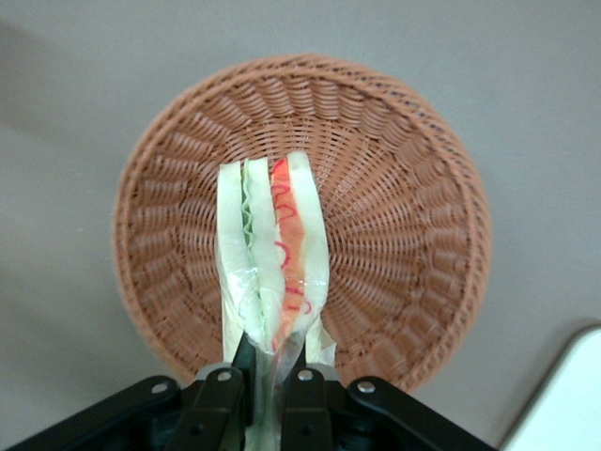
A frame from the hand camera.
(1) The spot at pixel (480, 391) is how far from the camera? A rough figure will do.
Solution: 14 in
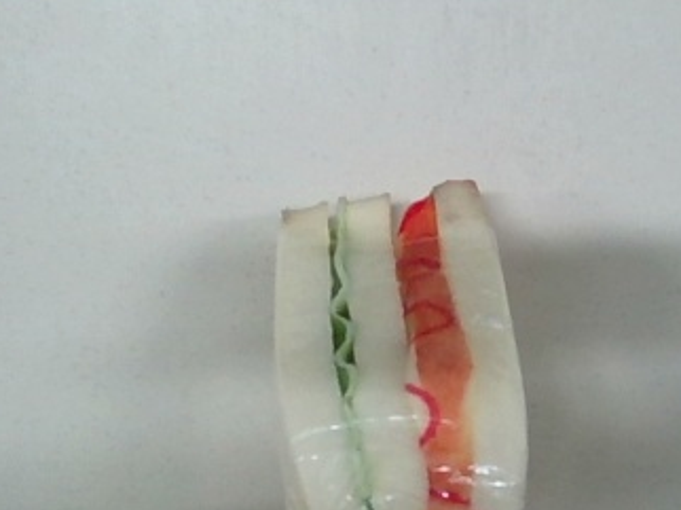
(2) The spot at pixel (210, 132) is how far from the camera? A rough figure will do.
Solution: 9 in
